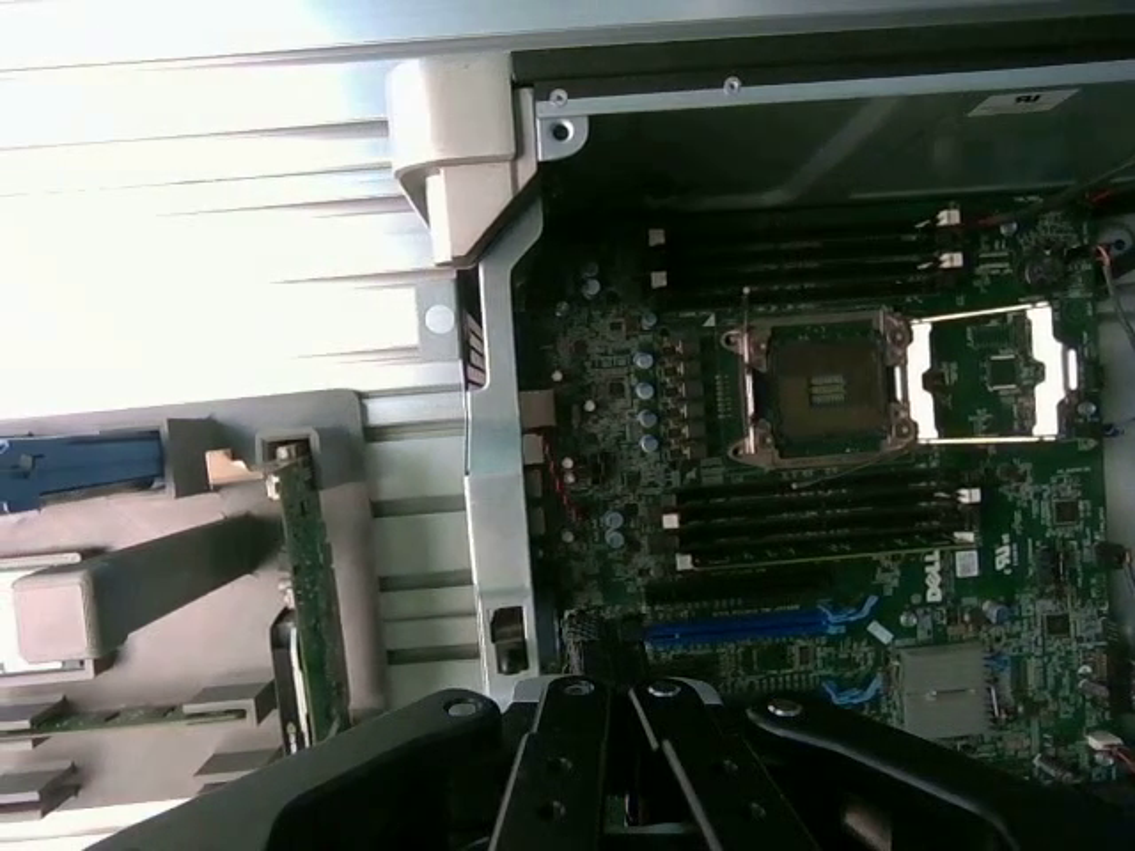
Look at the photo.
Q: Set the gripper width for the CPU socket: how wide is it?
A: 3.2 in
